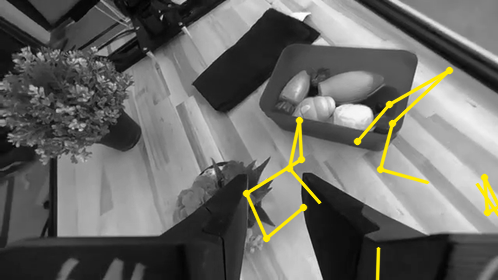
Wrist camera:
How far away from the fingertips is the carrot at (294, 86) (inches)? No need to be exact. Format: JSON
{"result_in": 12}
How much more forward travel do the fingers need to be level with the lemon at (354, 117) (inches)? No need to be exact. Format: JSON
{"result_in": 9}
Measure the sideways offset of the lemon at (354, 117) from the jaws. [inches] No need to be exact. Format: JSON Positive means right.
{"right_in": 5}
